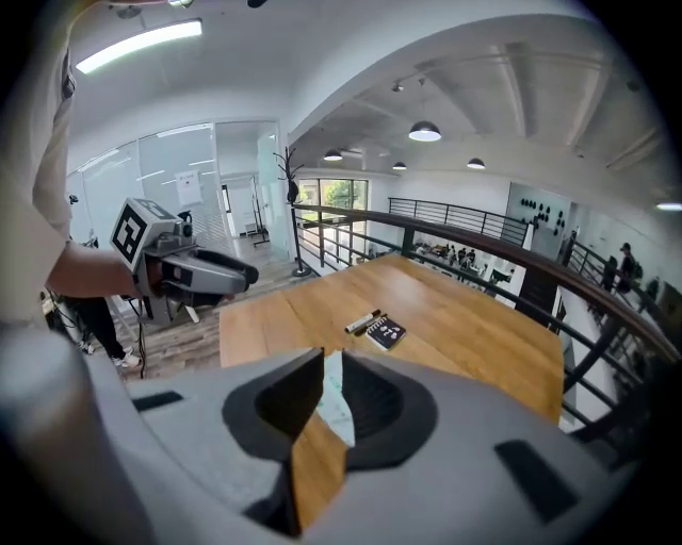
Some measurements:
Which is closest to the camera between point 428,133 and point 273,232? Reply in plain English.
That's point 428,133.
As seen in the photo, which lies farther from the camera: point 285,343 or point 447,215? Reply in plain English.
I think point 447,215.
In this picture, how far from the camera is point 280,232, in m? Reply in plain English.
Depth: 2.81 meters.
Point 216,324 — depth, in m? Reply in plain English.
That's 1.46 meters.
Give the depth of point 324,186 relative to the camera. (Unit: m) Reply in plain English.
Estimated at 5.49 meters.
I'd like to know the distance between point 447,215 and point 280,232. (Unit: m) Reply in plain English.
About 5.57 meters.
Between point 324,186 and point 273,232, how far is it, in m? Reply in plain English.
My estimate is 3.43 meters.
